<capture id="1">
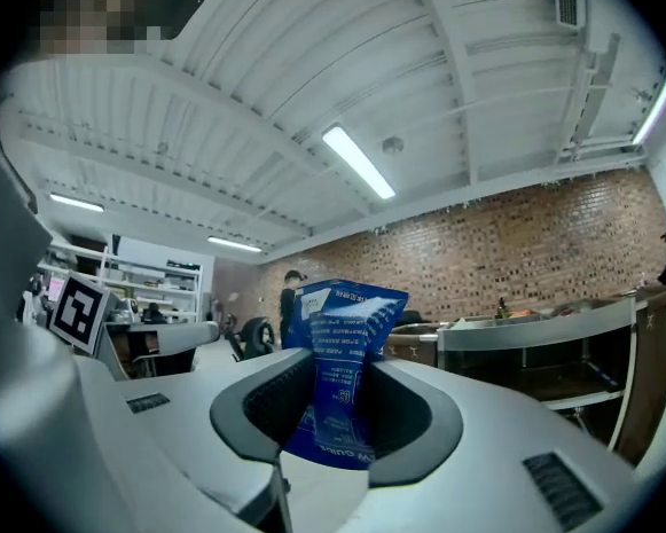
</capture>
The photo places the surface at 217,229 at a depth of 5.43 metres.
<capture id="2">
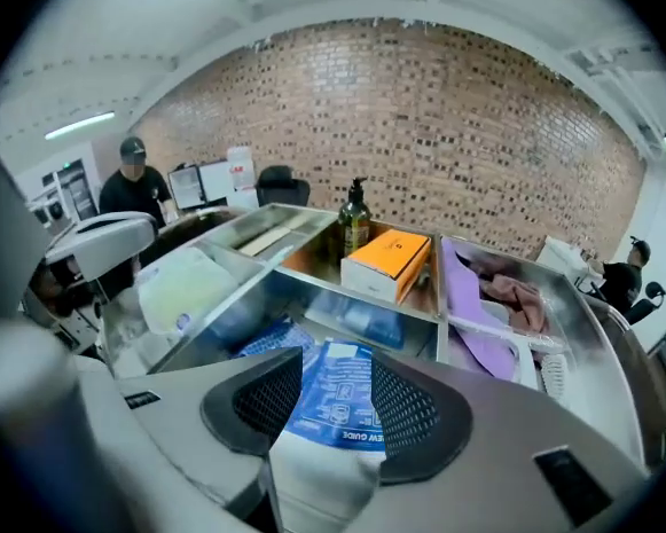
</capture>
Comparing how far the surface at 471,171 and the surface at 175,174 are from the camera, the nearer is the surface at 471,171.
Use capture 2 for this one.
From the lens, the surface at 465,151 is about 1.58 metres away.
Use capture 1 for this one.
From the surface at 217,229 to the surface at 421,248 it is 6.34 metres.
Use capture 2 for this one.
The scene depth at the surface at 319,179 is 2.30 metres.
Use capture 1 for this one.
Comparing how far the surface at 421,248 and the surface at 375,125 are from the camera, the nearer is the surface at 375,125.
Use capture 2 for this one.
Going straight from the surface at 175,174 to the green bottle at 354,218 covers 3.65 metres.
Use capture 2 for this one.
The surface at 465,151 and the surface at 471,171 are 0.25 metres apart.
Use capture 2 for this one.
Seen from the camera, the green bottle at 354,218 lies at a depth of 0.36 metres.
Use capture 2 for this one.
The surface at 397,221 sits 2.36 metres from the camera.
